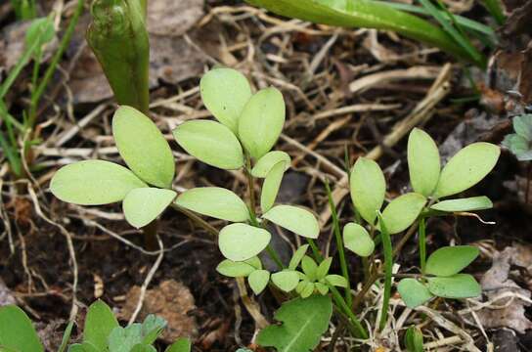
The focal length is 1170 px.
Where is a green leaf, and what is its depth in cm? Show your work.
Pixel: (94, 183)
Edge pixels: (50, 184), (143, 182)
Apparent span = √((143 - 50)² + (184 - 182)²) = 93 px
Real span ≈ 2.3 cm
Depth = focal length · real span / apparent span = 1170 · 2.3 / 93 = 28.9 cm
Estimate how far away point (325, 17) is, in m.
0.36
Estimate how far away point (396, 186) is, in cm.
38.2
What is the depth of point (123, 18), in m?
0.31
